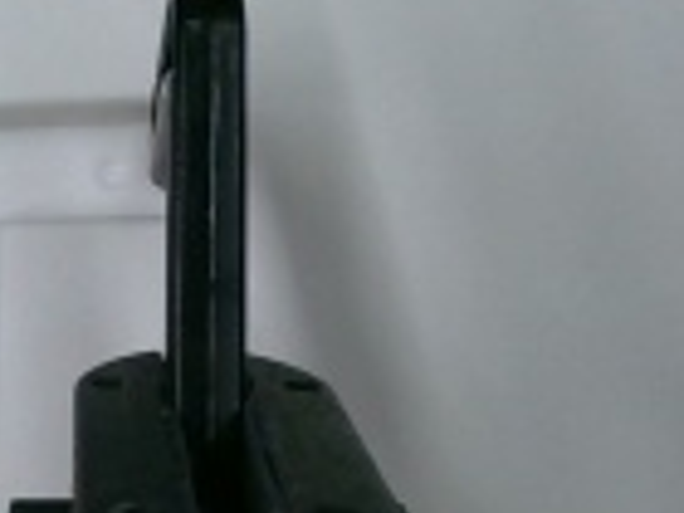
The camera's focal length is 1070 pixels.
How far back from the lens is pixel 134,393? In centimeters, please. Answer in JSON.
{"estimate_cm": 10.2}
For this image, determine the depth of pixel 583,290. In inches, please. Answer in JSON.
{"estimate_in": 7.3}
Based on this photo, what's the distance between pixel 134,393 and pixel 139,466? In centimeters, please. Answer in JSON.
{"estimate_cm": 2.0}
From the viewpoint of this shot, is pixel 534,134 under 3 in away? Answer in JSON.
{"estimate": false}
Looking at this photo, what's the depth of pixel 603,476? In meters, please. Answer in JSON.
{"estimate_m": 0.180}
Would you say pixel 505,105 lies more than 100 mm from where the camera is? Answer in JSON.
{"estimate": true}
